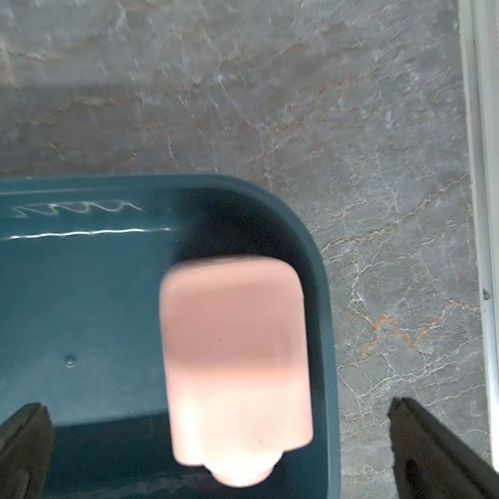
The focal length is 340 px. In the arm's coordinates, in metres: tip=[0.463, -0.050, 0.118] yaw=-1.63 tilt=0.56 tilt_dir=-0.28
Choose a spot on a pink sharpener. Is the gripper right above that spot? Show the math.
Pink sharpener: pixel (234, 368)
Where the gripper would land: (208, 395)
Gap right in the image ≈ 0.010 m
Gap up in the image ≈ 0.009 m
Image right, in the arm's axes = (cos(yaw), sin(yaw)) = (cos(-1.63), sin(-1.63)) = (-0.059, -0.998)
Image up, in the arm's axes = (-sin(yaw), cos(yaw)) = (0.998, -0.059)
Move = gap right × image right + gap up × image up = 0.010 × (-0.059, -0.998) + 0.009 × (0.998, -0.059) = (0.008, -0.011) m
Target = tip + move = (0.463, -0.050) + (0.008, -0.011) = (0.471, -0.061) m
Distance to move = √(0.008² + (-0.011)²) = 0.014 m
Lined up (within 0.02 m)? 0.014 < 0.02, so yes
